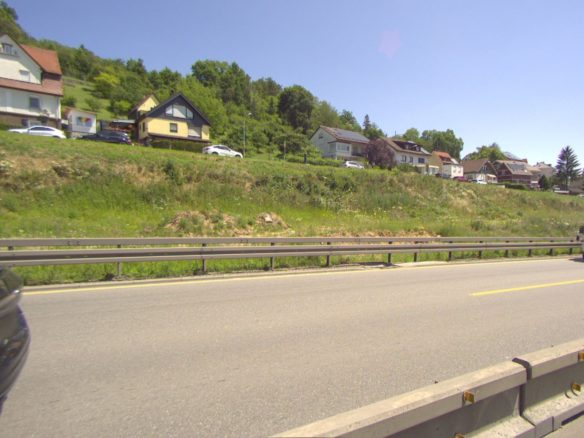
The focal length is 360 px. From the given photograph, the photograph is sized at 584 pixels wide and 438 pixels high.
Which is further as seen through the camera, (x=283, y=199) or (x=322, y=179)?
(x=322, y=179)

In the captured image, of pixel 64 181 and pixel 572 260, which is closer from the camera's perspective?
pixel 572 260

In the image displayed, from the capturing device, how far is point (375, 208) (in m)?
34.4

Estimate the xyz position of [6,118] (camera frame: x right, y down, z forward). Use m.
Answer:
(-32.23, -10.93, 42.11)

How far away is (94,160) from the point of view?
27.4 meters

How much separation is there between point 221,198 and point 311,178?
11.4 metres

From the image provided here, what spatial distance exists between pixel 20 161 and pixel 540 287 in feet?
93.2

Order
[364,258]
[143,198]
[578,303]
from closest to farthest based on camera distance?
[578,303] → [364,258] → [143,198]

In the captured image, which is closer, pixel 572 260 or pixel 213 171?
pixel 572 260

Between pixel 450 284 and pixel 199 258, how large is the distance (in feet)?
20.8

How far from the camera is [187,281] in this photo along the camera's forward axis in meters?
7.97

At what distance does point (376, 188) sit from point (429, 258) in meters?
25.1

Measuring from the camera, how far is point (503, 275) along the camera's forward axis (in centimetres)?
994

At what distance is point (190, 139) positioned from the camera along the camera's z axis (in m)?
54.8

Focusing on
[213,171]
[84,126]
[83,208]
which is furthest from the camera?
[84,126]

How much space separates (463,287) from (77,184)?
77.6 feet

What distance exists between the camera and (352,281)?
8399 mm

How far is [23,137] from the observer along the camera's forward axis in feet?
91.7

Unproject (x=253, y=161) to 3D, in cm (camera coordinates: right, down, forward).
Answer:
(-399, -567, 3736)

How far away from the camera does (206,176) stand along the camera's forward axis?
30.6 m

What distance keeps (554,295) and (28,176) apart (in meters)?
27.0

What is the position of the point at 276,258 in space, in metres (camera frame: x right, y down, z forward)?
(-0.56, 1.38, 12.85)

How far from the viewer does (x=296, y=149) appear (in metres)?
62.5
